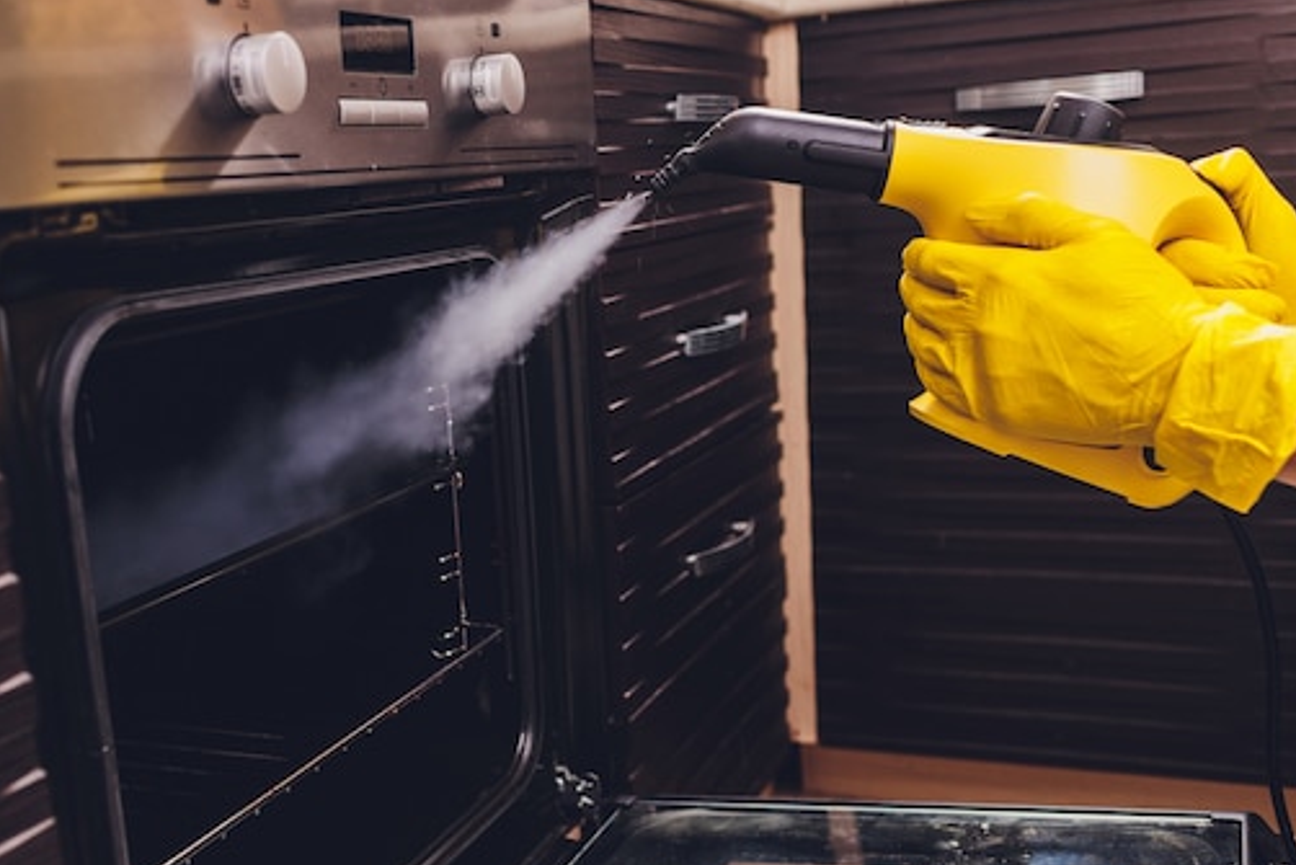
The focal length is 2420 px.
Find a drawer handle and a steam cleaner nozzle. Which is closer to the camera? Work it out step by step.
Drawer handle: pixel (1049, 89), depth: about 206.2 cm
Steam cleaner nozzle: pixel (786, 151), depth: about 147.2 cm
Compare the depths: 147.2 < 206.2
Answer: steam cleaner nozzle
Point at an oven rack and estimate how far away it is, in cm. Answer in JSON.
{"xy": [267, 757], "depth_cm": 157.3}
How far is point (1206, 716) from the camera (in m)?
2.16
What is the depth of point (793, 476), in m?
2.27
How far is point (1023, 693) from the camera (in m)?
2.23
